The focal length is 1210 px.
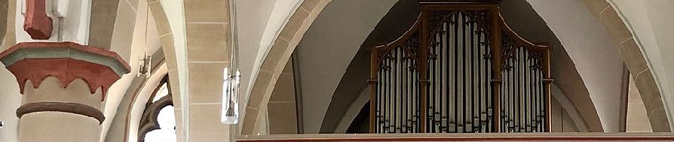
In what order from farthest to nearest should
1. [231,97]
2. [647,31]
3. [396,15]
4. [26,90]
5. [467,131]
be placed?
1. [396,15]
2. [467,131]
3. [647,31]
4. [231,97]
5. [26,90]

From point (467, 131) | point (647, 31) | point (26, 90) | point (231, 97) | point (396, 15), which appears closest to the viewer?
point (26, 90)

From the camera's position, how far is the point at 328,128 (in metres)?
19.2

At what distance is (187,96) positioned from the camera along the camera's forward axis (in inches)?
482

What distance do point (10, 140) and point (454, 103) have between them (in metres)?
5.65

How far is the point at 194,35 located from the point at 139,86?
225 inches

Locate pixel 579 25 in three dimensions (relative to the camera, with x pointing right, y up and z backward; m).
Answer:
(3.40, 0.65, -16.78)

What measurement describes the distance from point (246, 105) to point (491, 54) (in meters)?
4.92

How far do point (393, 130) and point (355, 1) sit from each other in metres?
2.11

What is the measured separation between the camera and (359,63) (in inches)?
759

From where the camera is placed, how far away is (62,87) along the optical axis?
23.4 feet

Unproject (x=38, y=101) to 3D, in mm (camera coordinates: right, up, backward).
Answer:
(-1714, -178, -7117)

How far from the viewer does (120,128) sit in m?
17.5

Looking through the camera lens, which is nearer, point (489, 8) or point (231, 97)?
point (231, 97)

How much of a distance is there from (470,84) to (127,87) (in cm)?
494

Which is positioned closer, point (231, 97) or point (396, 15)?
point (231, 97)

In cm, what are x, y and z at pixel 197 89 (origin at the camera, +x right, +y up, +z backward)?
(-138, -19, -1217)

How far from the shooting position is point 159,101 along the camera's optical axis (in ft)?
58.7

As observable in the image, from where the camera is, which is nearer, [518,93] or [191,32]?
[191,32]

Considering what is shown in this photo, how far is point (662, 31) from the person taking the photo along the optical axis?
1251 centimetres

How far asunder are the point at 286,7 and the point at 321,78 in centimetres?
504

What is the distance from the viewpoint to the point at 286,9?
12.8 metres

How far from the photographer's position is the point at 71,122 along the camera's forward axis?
7.13 metres
